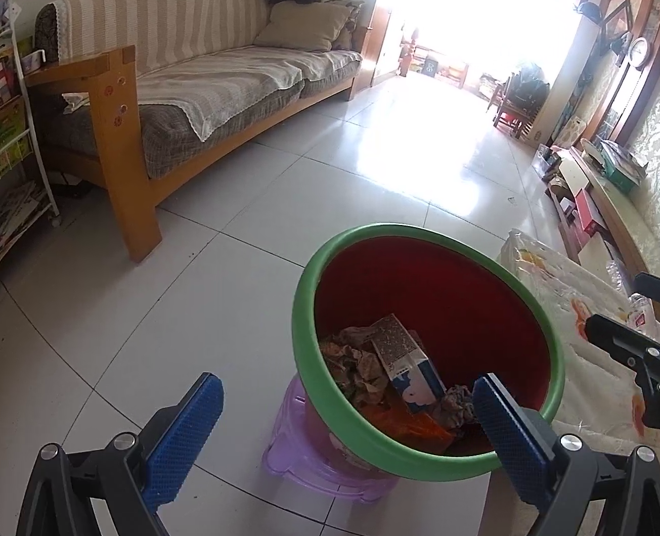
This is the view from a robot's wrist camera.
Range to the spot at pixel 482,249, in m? It's roughly 1.120 m from the lens.
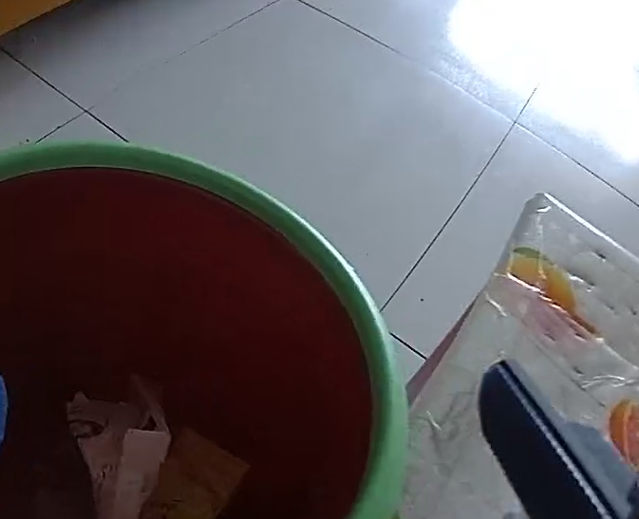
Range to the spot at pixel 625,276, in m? It's roughly 0.334 m from the lens.
